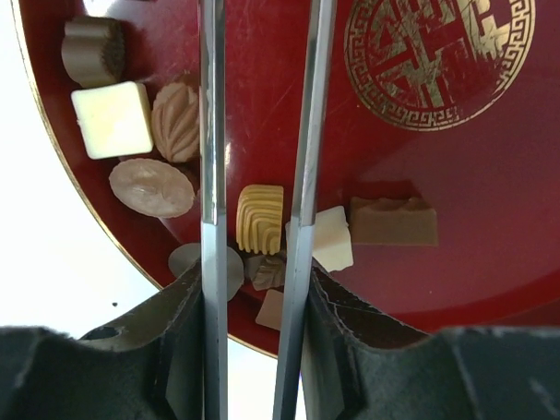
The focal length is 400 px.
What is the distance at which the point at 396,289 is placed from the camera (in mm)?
201

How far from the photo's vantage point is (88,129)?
0.154 metres

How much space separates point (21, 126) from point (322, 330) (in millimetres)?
167

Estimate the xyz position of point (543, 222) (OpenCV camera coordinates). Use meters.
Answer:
(0.119, 0.005, 0.186)

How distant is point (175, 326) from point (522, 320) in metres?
0.189

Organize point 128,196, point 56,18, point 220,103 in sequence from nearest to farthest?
point 220,103, point 56,18, point 128,196

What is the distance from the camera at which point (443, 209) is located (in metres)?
0.183

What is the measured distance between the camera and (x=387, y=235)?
165 millimetres

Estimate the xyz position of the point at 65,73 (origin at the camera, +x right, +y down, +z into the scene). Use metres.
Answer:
(-0.081, -0.052, 0.147)

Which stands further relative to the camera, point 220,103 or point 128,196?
point 128,196

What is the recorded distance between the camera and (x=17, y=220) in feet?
0.630

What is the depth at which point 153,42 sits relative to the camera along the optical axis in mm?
155

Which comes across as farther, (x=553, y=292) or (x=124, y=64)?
(x=553, y=292)

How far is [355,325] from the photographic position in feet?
0.261

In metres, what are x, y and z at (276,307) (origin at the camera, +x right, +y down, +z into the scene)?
(-0.002, 0.046, 0.186)

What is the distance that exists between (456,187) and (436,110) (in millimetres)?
36

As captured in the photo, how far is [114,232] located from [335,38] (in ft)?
0.387

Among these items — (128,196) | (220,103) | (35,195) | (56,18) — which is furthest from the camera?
(35,195)

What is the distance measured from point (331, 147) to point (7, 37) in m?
0.143

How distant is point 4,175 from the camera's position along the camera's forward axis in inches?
7.21

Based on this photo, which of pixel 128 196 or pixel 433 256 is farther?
pixel 433 256

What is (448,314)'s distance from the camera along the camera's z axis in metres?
0.205

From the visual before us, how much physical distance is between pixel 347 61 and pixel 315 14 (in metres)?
0.070
